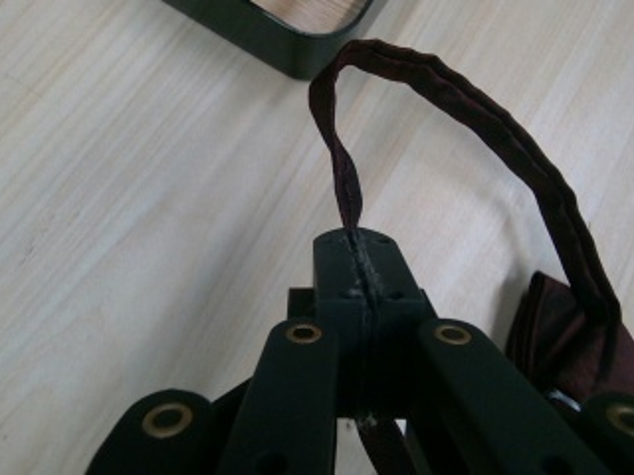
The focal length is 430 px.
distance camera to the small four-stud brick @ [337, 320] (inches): Not found.
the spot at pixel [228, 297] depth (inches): 6.2
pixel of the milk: No milk in view.
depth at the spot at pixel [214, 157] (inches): 6.6
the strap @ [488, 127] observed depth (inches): 7.0
